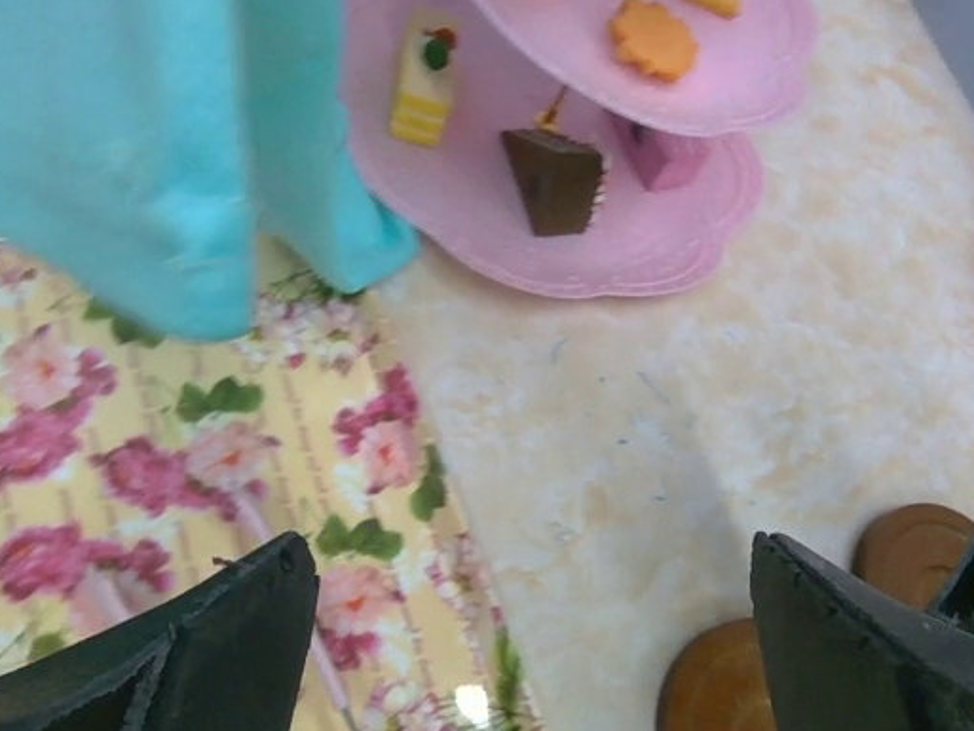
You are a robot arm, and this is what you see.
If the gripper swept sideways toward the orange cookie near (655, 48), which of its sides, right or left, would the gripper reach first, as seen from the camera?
left
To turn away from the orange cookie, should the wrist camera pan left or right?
left
